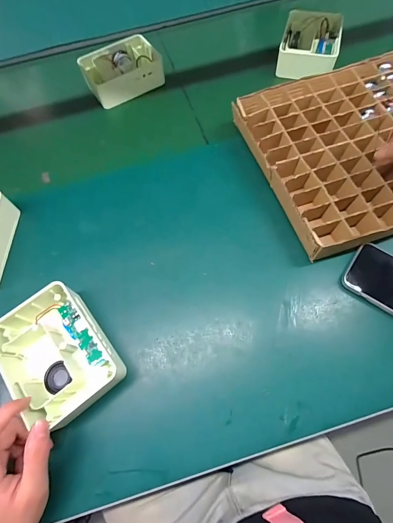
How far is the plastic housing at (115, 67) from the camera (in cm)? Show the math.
Endpoints: (87, 86), (160, 55)
Real size ~ 15.7 cm
Size in pixels = sqrt((160 - 87)**2 + (86 - 55)**2) = 79 px
Focal length ~ 290 px
Distance = focal length * real size / size in pixels = 290 * 15.7 / 79 = 57.6 cm
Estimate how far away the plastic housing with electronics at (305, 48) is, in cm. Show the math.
Endpoints: (296, 9), (296, 80)
Real size ~ 13.8 cm
Size in pixels = 80 - 9 = 71 px
Distance = focal length * real size / size in pixels = 290 * 13.8 / 71 = 56.4 cm
